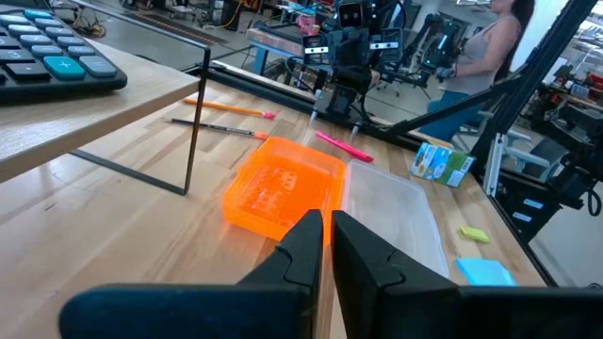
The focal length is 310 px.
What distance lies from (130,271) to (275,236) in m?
0.151

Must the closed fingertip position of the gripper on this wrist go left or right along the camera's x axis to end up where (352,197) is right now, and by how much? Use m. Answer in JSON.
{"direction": "right", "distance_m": 0.069}

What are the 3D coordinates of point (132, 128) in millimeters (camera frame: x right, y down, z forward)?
(-267, -69, 474)

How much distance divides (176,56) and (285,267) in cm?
401.1

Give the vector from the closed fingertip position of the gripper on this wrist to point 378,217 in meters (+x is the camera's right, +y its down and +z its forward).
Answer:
(0.103, 0.050, 0.352)

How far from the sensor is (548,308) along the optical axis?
35 mm

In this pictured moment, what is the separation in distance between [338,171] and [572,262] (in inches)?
111.89

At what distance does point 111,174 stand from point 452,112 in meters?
0.689

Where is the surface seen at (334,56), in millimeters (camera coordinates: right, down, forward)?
(64, -237, 624)

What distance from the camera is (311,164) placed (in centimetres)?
52.9

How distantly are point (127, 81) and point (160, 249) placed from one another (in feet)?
0.526

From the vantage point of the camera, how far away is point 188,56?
361.5 centimetres

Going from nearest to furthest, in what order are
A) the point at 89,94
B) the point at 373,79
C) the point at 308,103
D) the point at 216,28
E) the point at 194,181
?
1. the point at 89,94
2. the point at 194,181
3. the point at 373,79
4. the point at 308,103
5. the point at 216,28

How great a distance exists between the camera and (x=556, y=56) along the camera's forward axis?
611 mm

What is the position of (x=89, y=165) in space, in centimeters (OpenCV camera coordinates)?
(-26.5, -0.9, 37.4)

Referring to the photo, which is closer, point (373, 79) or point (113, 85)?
point (113, 85)

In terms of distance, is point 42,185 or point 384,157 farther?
point 384,157

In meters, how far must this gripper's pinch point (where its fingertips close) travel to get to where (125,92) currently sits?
0.208

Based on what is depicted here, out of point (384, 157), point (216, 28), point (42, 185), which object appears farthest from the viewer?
point (216, 28)

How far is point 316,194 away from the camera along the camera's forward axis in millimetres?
468

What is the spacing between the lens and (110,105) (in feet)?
0.689

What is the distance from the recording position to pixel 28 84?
177 mm

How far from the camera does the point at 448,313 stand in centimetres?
3.7

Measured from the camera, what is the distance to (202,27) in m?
4.848

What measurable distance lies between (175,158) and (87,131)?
26.3 cm

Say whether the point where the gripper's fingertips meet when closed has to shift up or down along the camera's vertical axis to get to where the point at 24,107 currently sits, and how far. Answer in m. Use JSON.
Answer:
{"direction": "up", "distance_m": 0.057}

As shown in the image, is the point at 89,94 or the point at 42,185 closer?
the point at 89,94
